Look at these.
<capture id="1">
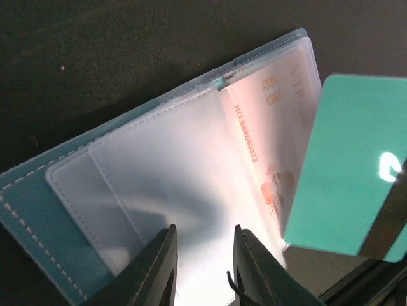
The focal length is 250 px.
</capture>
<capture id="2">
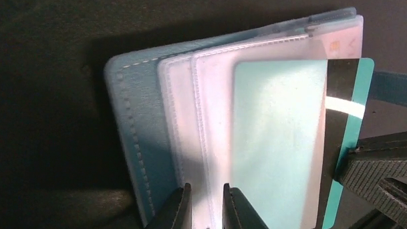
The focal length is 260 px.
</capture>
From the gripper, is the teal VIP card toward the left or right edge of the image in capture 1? Right.
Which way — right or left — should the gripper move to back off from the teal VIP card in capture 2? Left.
